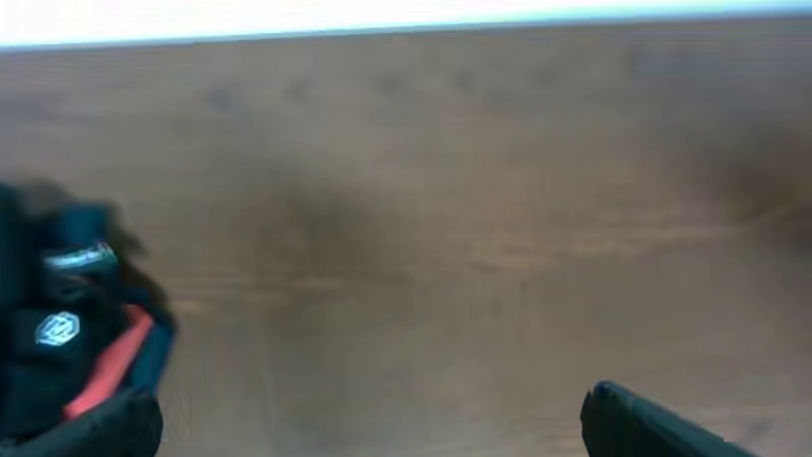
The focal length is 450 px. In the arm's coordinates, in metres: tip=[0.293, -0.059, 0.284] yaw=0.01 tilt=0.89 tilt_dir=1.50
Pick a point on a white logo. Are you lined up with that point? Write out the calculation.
White logo: at (58, 326)
Where the gripper would land if it went straight down: (330, 443)
Offset right in the picture: about -0.173 m
Offset up in the picture: about 0.060 m
Picture right, in the arm's axes = (cos(yaw), sin(yaw)) = (cos(0.01), sin(0.01)) = (1.000, 0.010)
Picture up, in the arm's axes = (-sin(yaw), cos(yaw)) = (-0.010, 1.000)
Move = offset right * picture right + offset up * picture up = -0.173 * (1.000, 0.010) + 0.060 * (-0.010, 1.000) = (-0.174, 0.058) m
Target = tip + move = (0.293, -0.059) + (-0.174, 0.058) = (0.119, -0.001) m
Length of the move = sqrt((-0.174)^2 + 0.058^2) = 0.183 m
Lined up (within 0.02 m)? 0.183 >= 0.02, so no
